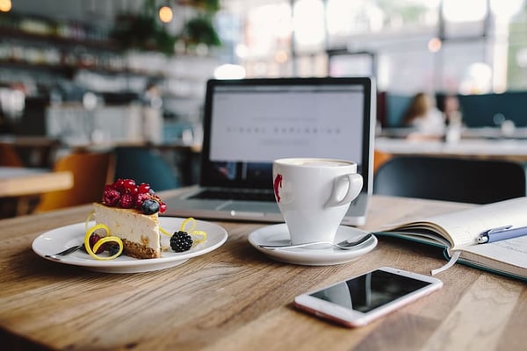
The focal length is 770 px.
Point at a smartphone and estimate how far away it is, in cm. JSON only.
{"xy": [366, 295], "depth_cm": 71.3}
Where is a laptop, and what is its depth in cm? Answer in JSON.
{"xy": [272, 137], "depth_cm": 122.7}
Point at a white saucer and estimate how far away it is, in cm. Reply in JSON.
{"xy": [309, 253], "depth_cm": 80.8}
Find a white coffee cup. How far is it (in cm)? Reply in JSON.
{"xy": [314, 195], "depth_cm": 82.5}
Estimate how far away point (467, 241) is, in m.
0.851
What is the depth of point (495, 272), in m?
0.800
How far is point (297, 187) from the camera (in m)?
0.829
